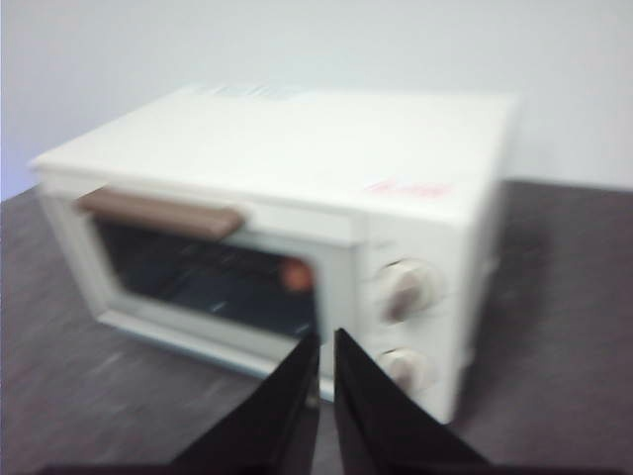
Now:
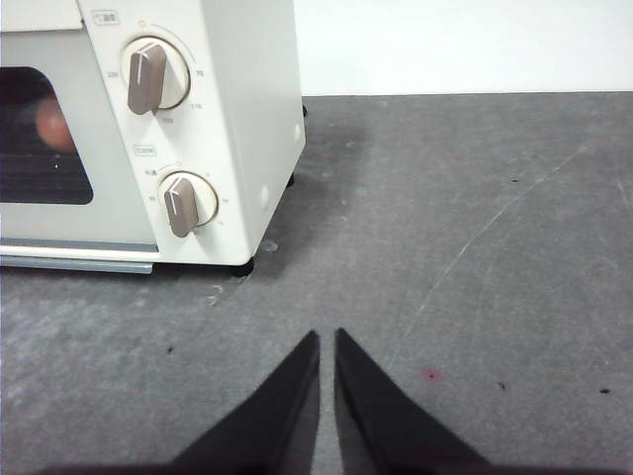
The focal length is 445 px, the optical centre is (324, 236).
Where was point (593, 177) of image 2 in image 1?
out of view
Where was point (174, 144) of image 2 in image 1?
[406, 333]
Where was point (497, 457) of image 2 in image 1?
out of view
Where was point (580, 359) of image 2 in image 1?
out of view
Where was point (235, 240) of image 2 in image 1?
[439, 406]
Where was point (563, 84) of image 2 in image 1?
out of view
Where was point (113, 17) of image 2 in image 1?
[382, 247]
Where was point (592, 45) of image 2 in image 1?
out of view
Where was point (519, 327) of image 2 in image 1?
out of view
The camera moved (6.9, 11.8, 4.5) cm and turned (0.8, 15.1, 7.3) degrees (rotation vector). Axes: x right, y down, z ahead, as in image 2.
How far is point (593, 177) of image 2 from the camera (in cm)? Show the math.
Match in image 1: out of view, so can't triangulate
Estimated depth ≈ 43.6 cm
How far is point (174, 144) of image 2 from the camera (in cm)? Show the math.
Match in image 1: (406, 333)
Lens distortion: small
Without the rotation = (406, 333) rotated by (-0.8, -15.1, -7.3) degrees = (300, 334)
Disparity in y = 334 − 144 = 190 px
Pixels from centre = 334 − 236 = 98 px
Depth = (focal length × move down − pixels from centre × move ahead) / disparity = (445 × 11.8 − 98 × 4.5) / 190 = (5251 − 441) / 190 = 4810 / 190 = 25.3 cm
